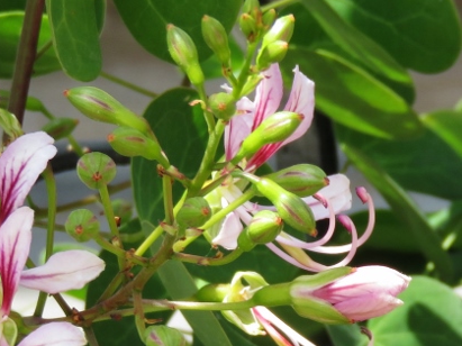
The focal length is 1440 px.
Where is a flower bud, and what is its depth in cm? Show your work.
Location: (347, 293)
Edge pixels: (291, 300), (407, 287)
Size in the image = √((407 − 291)² + (300 − 287)²) = 117 px
True size ≈ 2.1 cm
Distance from the camera = focal length × true size ÷ size in the image = 1440 × 2.1 ÷ 117 = 25.8 cm
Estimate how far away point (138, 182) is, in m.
0.338
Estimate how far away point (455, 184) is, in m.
0.449
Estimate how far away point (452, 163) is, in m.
0.452
